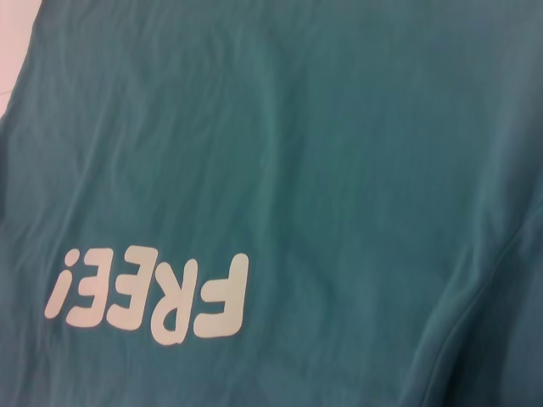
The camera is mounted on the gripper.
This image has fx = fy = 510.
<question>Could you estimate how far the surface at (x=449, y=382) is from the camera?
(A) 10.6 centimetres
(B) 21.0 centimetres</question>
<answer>B</answer>
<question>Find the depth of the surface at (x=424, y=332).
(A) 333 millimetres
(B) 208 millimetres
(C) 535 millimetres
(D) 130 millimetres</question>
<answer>B</answer>
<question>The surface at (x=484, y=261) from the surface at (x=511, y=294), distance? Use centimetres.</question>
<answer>1.8 centimetres</answer>
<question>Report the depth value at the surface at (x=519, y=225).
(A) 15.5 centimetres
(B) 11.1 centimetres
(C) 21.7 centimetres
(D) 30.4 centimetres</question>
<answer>C</answer>
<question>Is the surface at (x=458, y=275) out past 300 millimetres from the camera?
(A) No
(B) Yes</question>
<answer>A</answer>
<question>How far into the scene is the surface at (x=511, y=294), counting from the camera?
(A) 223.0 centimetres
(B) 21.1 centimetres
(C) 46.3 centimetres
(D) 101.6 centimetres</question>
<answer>B</answer>
